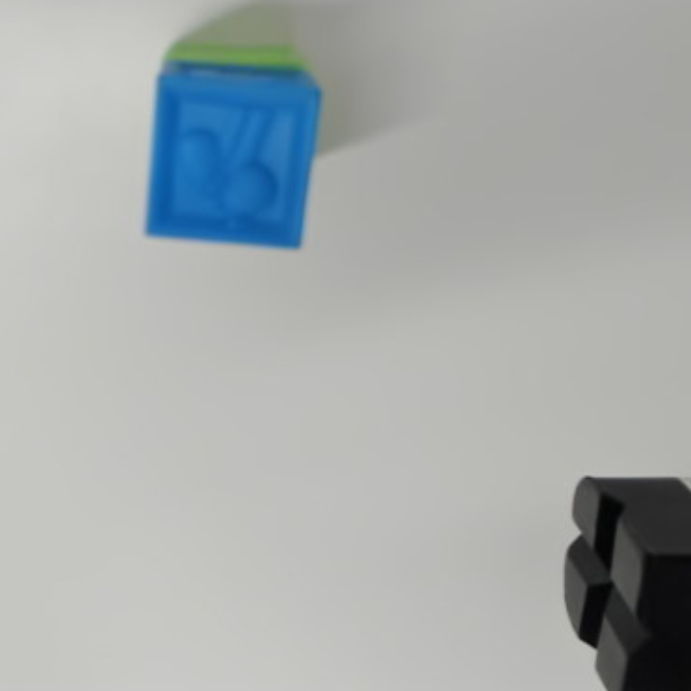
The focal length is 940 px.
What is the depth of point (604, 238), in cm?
42.5
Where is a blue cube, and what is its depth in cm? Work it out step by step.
Location: (236, 129)
Endpoints: (155, 146), (310, 159)
Apparent size = sqrt((310 - 155)**2 + (159 - 146)**2) = 156 px
Real size ~ 5.1 cm
Distance from the camera = focal length * real size / apparent size = 940 * 5.1 / 156 = 30.7 cm
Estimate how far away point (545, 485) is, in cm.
46.3
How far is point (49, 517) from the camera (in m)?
0.473
